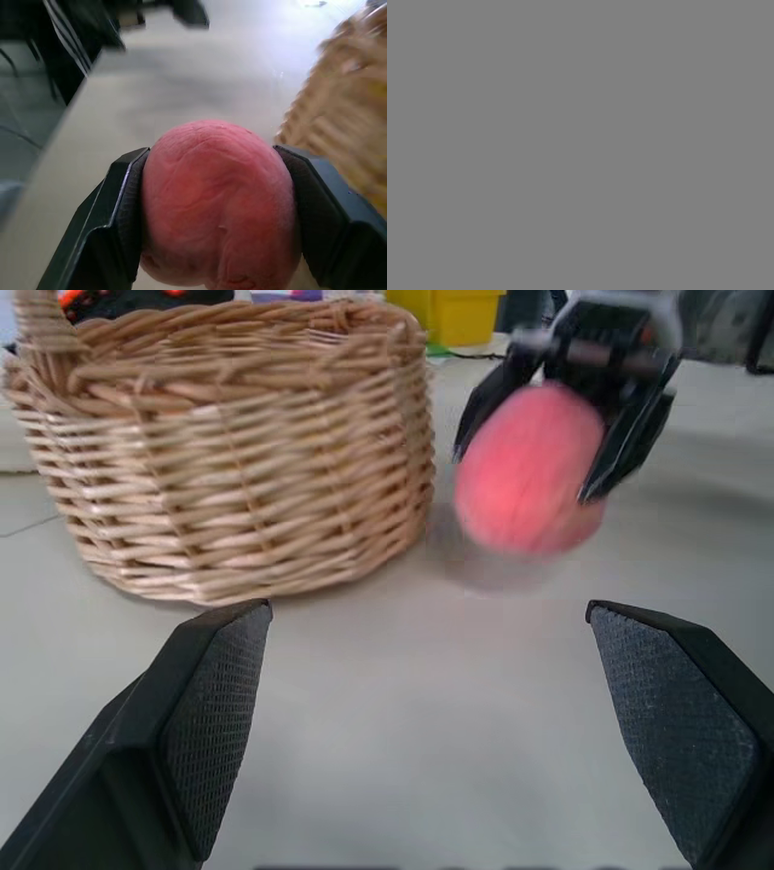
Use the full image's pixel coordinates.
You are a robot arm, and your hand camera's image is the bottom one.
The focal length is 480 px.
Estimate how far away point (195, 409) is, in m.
0.167
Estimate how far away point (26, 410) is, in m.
0.185
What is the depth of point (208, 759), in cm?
7.1
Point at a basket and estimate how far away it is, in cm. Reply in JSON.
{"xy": [228, 435], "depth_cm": 17.3}
